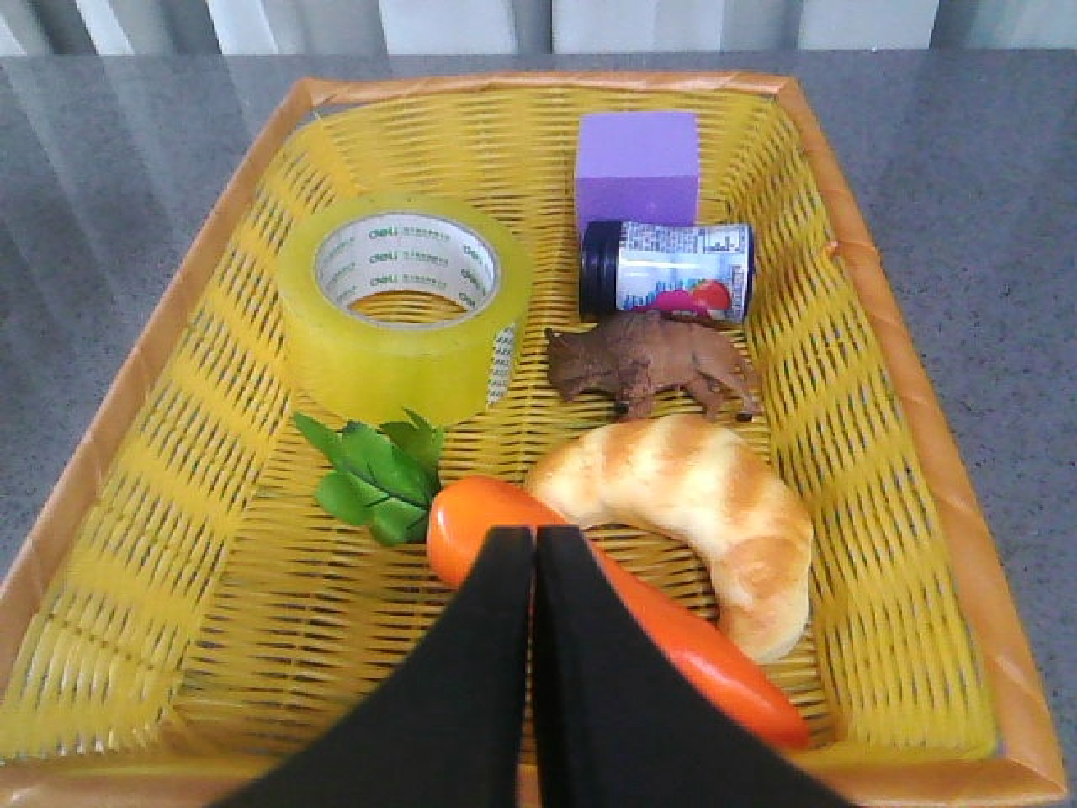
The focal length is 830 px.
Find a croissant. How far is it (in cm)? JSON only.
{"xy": [690, 490], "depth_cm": 29.4}
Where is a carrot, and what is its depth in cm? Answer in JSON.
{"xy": [470, 517], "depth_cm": 28.4}
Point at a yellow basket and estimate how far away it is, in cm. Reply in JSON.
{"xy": [160, 504], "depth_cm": 28.7}
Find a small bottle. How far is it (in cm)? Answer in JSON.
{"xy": [663, 270], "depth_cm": 37.9}
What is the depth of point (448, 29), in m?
0.600
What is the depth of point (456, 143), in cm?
47.0
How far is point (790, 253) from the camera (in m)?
0.390
